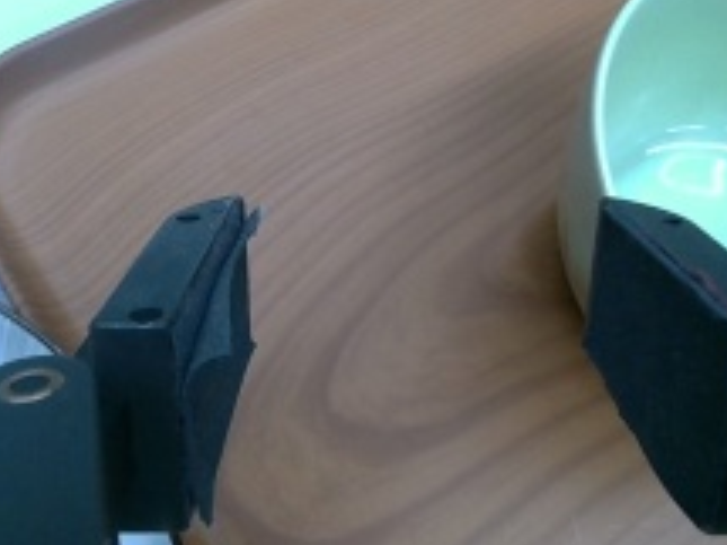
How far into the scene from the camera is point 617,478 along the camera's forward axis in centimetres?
18.7

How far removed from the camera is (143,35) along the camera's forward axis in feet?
0.664

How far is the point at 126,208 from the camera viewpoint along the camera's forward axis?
187mm

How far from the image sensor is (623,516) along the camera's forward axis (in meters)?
0.184

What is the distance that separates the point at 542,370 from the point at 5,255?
0.136m

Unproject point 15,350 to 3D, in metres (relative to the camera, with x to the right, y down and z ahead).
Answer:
(-0.071, 0.016, 0.150)

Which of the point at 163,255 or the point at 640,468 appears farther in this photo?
the point at 640,468

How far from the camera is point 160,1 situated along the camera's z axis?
201mm

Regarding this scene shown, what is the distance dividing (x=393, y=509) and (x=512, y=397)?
0.134 feet

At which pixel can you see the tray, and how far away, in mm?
(380,154), 205 mm

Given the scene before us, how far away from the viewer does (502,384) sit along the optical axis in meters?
0.189

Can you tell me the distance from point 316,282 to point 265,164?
3.6 centimetres

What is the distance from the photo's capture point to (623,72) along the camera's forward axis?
0.179m

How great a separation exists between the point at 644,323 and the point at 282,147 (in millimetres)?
130

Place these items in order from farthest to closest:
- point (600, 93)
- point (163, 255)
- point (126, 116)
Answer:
point (126, 116) → point (600, 93) → point (163, 255)

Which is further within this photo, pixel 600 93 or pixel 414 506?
pixel 414 506

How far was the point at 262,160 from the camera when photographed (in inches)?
7.79

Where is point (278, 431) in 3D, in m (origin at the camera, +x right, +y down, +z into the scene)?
(-0.020, 0.037, 0.176)
